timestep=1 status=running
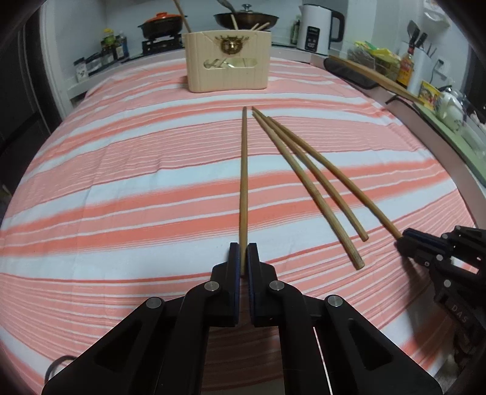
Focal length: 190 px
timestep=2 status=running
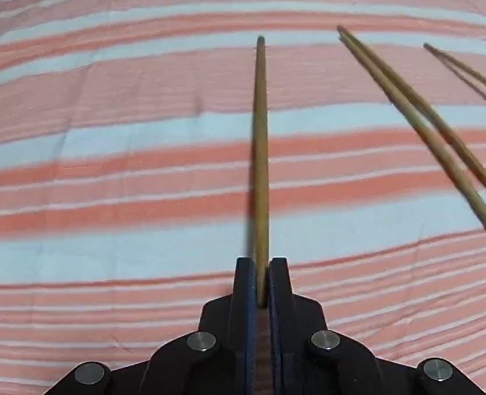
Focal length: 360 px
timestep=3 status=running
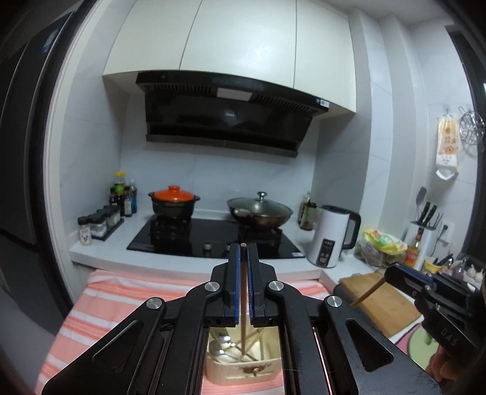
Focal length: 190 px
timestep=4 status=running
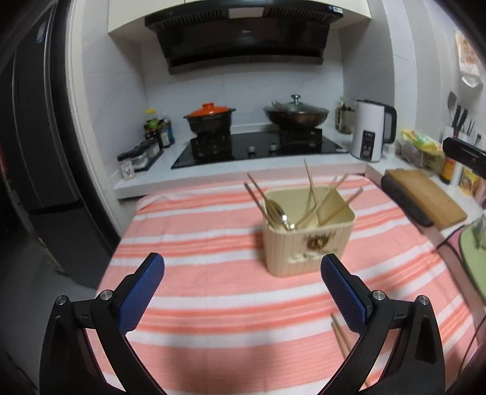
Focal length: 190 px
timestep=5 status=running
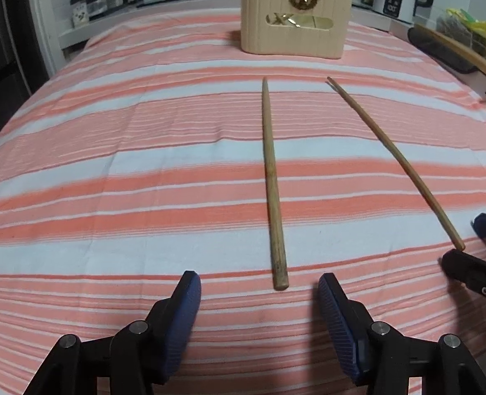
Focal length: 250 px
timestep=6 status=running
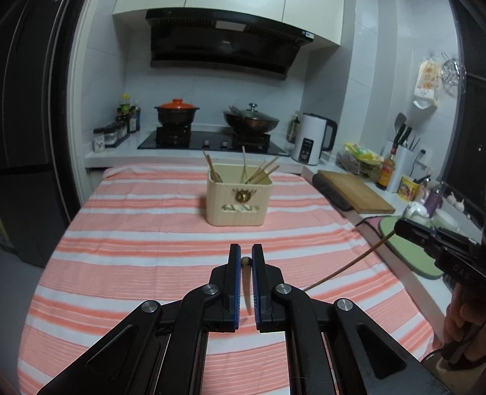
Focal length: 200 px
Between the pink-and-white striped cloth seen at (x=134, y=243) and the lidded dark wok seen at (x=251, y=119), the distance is 78.0 cm.
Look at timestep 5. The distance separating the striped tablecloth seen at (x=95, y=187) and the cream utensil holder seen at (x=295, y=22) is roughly 32.7 cm.
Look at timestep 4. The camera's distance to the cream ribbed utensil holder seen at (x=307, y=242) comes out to 28.8 cm.
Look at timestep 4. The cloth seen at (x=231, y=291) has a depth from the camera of 32.5 cm.
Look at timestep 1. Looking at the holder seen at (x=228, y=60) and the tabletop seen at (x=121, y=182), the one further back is the holder.
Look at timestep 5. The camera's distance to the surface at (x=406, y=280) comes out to 11.6 cm.
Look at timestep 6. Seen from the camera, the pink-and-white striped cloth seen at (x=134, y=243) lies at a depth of 39.8 cm.
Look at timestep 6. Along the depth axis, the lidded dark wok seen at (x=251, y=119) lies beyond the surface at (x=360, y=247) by 44.4 cm.
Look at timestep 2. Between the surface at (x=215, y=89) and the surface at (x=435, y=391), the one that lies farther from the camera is the surface at (x=215, y=89).
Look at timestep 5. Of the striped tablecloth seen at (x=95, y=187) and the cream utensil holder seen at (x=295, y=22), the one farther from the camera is the cream utensil holder.
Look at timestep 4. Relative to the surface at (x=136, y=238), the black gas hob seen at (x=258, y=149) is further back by 32.2 cm.
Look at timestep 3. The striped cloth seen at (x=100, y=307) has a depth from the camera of 36.4 cm.
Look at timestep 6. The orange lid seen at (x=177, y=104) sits 91.2 cm from the camera.
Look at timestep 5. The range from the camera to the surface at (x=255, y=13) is 28.7 cm.
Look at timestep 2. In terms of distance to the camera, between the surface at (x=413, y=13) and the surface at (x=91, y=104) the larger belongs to the surface at (x=413, y=13).
